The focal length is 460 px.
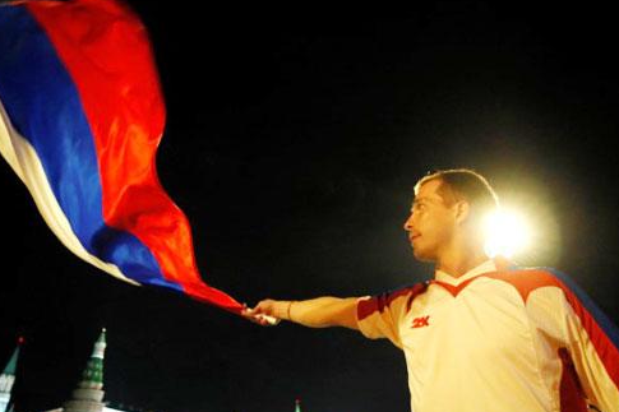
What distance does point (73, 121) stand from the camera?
4505 millimetres

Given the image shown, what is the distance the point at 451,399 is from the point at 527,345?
0.47 m

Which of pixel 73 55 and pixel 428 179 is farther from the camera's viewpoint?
pixel 73 55

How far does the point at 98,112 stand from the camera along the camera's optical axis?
440 cm

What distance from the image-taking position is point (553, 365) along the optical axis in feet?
7.51

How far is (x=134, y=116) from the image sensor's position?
4275 millimetres

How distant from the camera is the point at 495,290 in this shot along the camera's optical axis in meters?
2.57

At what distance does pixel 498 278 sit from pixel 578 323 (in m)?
0.44

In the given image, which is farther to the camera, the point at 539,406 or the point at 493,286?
the point at 493,286

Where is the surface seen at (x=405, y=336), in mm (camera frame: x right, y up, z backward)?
(587, -800, -2901)

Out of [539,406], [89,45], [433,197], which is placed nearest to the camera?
[539,406]

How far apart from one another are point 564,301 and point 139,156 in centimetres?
352

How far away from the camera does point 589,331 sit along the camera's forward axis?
89.6 inches

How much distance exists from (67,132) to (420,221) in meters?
3.60

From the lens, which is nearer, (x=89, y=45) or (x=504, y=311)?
(x=504, y=311)

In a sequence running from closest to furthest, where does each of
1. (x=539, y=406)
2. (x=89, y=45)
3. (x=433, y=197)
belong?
1. (x=539, y=406)
2. (x=433, y=197)
3. (x=89, y=45)

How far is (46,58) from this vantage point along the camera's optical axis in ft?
15.1

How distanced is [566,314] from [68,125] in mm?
4522

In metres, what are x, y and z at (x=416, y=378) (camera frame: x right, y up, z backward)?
(0.61, -0.98, -2.70)

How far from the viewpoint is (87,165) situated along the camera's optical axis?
14.1 feet

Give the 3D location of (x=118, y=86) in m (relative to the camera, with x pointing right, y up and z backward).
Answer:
(-1.90, 1.19, -4.39)

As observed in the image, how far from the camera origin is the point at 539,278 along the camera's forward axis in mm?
2503

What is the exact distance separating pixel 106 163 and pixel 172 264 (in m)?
1.17
